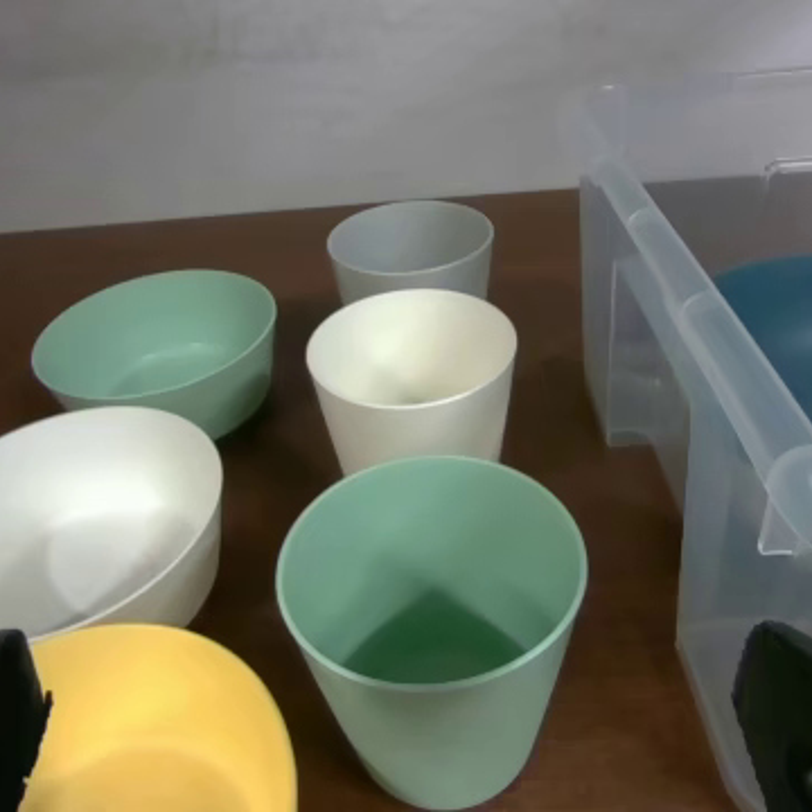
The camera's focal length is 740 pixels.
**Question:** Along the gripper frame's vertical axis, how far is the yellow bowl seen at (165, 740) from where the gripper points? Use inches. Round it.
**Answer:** The up/down move of the end effector in its own frame that lines it up with the yellow bowl seen at (165, 740) is 5 inches down.

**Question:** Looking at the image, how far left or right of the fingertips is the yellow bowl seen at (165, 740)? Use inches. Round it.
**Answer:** 3 inches left or so.

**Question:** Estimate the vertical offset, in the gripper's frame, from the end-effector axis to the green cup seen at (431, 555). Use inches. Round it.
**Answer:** The up/down move of the end effector in its own frame that lines it up with the green cup seen at (431, 555) is 3 inches down.

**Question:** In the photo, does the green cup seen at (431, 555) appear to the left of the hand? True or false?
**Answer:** false

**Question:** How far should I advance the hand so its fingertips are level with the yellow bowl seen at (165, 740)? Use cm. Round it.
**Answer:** The yellow bowl seen at (165, 740) is 9 centimetres ahead.

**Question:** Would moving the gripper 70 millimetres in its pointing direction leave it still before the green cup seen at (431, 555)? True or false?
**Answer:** true

